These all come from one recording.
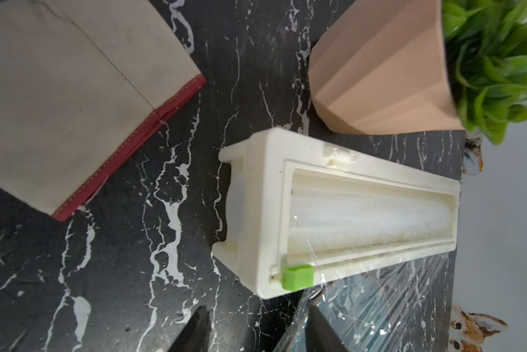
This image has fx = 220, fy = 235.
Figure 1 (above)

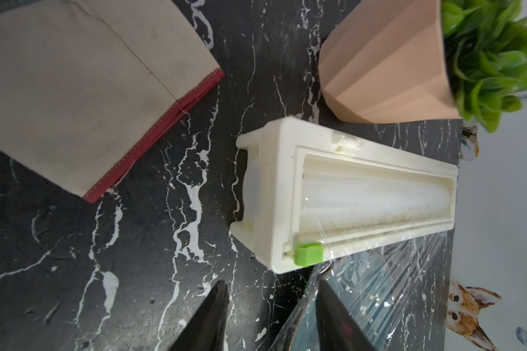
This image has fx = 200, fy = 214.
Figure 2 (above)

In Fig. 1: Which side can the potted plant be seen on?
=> Right.
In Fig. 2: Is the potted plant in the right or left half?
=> Right.
